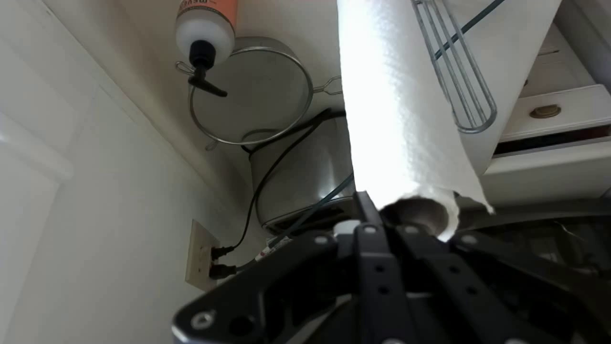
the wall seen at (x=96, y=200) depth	16.8 inches.
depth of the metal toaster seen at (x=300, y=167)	25.6 inches.
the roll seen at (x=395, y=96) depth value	6.9 inches.
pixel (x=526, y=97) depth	41.6 inches.
